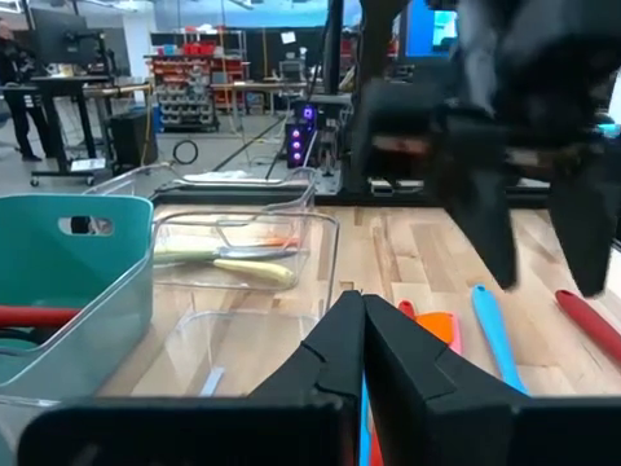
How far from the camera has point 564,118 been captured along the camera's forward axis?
19.2 cm

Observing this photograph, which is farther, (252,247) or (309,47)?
(309,47)

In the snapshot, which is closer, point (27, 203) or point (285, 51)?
point (27, 203)

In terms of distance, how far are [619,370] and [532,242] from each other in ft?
0.849

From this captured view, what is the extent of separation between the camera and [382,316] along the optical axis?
0.293 feet

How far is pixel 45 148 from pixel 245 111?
1876 mm

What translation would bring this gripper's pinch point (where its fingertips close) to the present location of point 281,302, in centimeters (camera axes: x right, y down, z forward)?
(-4.5, 5.5, 34.9)

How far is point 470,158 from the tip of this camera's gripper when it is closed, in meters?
0.115

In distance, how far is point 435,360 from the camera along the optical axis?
0.223 feet

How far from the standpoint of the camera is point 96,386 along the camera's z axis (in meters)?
0.327

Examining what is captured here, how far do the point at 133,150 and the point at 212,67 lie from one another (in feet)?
4.593

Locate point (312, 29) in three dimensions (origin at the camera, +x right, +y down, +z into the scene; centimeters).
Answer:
(2.1, -204.8, 421.5)

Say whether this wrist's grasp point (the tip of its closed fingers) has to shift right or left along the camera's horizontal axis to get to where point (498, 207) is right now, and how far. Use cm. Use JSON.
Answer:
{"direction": "right", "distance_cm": 7.3}

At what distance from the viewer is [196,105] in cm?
444.0

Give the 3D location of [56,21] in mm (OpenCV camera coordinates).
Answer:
(-1895, -1578, 3165)

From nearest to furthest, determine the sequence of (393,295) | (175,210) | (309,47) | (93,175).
1. (393,295)
2. (175,210)
3. (93,175)
4. (309,47)

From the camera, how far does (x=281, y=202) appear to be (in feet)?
2.347

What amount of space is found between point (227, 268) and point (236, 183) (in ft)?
0.862

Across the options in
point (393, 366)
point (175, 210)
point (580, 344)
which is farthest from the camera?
point (175, 210)

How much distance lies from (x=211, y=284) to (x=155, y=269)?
85mm

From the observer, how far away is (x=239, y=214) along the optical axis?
64.9cm

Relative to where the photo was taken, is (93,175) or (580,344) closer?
(580,344)

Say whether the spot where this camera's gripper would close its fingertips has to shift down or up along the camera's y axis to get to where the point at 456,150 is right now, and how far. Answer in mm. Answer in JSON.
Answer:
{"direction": "up", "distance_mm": 58}

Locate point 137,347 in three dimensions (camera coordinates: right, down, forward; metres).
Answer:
(-0.160, 0.106, 0.391)

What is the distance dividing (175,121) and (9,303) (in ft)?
14.365

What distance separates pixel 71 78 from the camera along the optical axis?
310.8 centimetres

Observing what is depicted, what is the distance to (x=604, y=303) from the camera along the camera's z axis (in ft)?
1.432
